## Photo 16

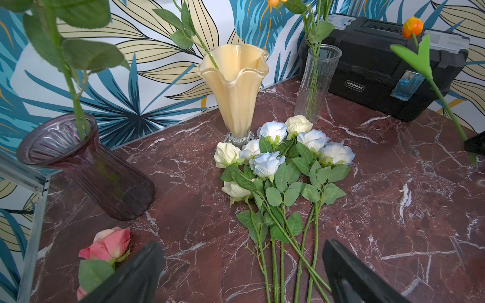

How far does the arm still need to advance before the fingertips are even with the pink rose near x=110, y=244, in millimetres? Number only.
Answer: 143
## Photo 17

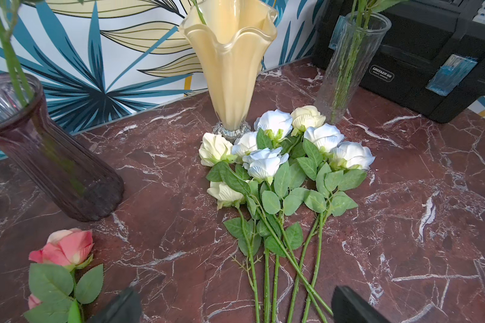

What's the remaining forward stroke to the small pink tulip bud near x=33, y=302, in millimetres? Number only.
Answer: 117
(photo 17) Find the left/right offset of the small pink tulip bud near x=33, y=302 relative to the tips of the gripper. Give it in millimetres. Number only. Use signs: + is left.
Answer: +281
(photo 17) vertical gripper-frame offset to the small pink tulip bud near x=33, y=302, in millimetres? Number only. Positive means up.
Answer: -181
